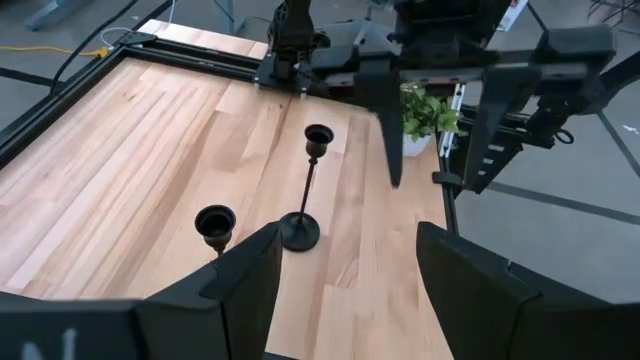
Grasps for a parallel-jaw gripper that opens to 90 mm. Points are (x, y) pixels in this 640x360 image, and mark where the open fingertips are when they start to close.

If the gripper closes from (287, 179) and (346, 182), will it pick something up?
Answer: No

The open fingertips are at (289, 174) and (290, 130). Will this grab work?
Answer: No

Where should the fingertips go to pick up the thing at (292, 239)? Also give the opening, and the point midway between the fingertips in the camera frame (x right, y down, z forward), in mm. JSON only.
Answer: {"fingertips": [[293, 154], [338, 152]], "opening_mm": 54, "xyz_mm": [-7, -35, 380]}

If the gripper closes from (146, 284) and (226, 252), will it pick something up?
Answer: No

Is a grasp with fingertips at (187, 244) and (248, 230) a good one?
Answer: Yes

